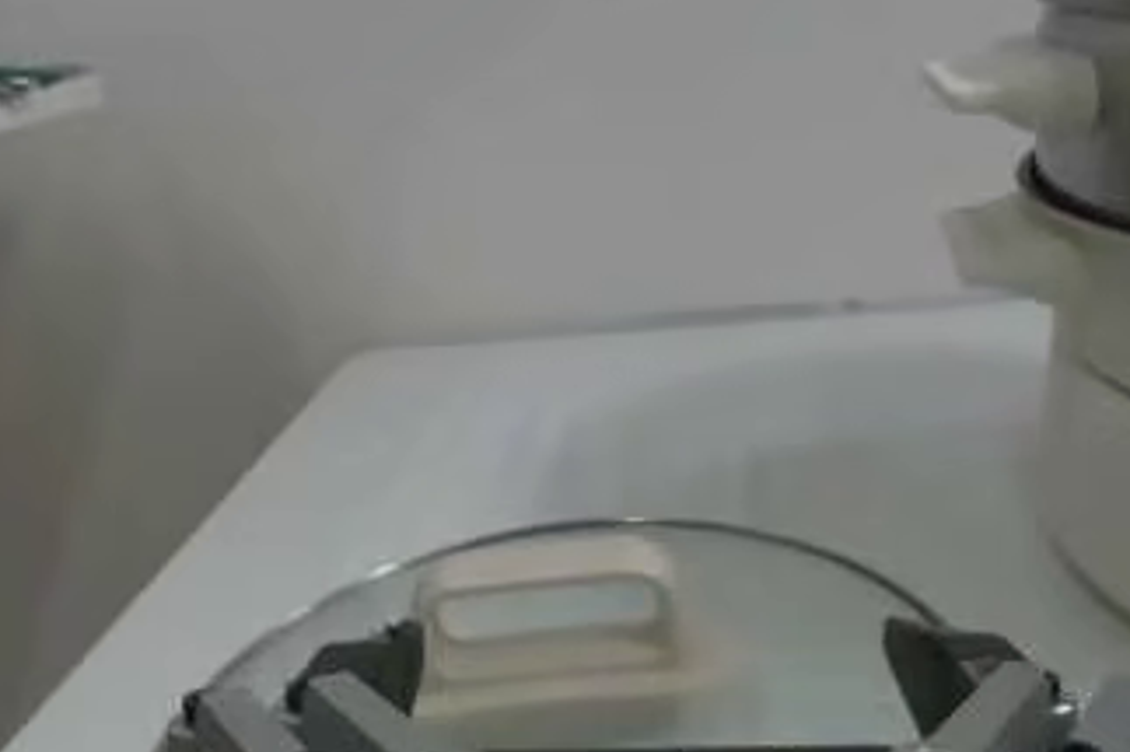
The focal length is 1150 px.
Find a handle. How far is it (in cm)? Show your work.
Pixel: (1026, 85)
Edge pixels: (932, 85), (1096, 85)
Apparent size = 1096 - 932 = 164 px
True size: about 5.2 cm
Distance = focal length * true size / apparent size = 1150 * 5.2 / 164 = 36.5 cm
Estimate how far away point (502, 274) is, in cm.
78.4
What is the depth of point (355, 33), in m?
0.738
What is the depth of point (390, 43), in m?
0.738
